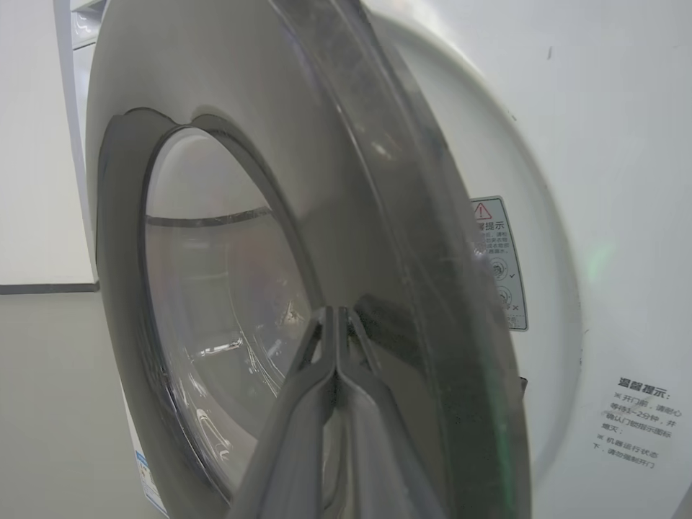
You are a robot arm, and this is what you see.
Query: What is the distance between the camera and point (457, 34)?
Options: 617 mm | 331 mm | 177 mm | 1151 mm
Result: 177 mm
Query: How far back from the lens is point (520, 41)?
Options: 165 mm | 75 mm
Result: 165 mm
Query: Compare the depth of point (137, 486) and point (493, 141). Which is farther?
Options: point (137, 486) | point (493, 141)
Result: point (137, 486)
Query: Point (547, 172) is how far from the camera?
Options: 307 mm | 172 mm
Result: 172 mm
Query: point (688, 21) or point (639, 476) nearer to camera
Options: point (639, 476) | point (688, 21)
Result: point (688, 21)
